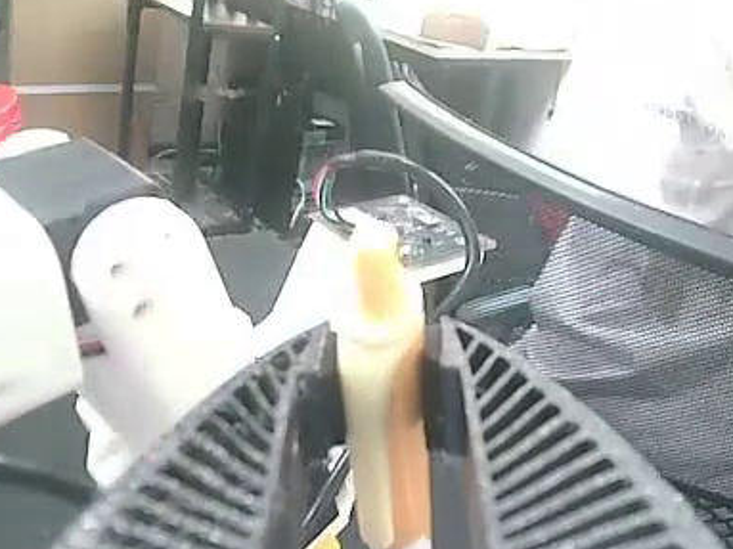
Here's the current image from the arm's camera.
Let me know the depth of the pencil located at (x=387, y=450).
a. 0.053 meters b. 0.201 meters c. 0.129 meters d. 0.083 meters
c.
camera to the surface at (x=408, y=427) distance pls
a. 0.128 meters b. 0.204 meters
a.
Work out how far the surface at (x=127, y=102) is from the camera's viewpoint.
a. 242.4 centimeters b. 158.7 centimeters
a.
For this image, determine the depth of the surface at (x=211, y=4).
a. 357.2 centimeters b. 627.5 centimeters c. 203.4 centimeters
c.
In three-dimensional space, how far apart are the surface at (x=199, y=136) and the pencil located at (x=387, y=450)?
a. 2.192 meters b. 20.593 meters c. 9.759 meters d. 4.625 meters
a.
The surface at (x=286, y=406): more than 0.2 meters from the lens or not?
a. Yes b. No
b.
